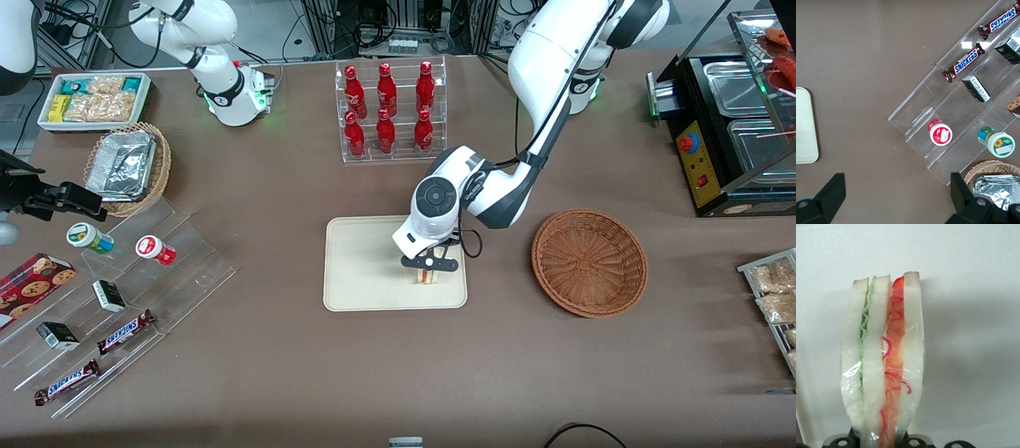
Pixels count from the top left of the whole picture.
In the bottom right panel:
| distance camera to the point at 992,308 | 0.23 meters |
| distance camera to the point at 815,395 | 0.24 meters |
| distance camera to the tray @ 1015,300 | 0.23 meters |
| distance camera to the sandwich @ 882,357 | 0.13 meters |
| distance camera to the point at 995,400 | 0.25 meters |
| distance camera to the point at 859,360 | 0.13 meters |
